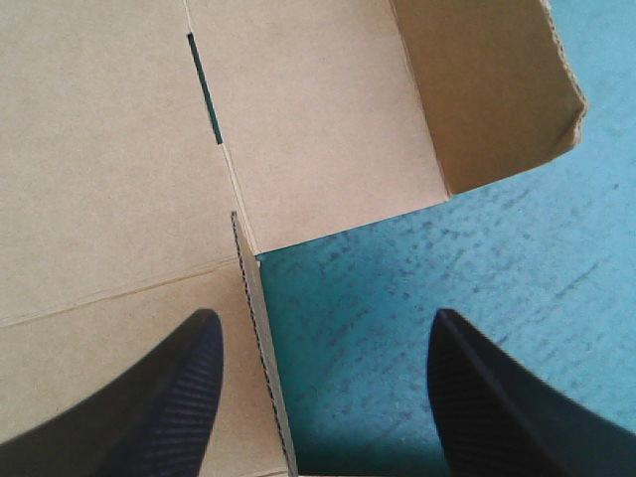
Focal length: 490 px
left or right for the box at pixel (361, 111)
right
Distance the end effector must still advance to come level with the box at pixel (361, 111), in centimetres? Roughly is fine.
15cm
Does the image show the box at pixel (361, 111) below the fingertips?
no
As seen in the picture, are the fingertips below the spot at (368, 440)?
no
